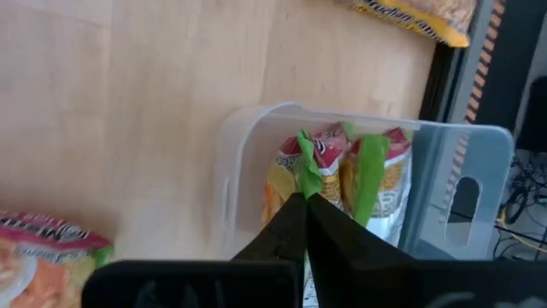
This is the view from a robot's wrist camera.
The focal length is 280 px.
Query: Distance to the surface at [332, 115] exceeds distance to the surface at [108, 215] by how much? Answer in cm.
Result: Depth difference is 4.9 cm.
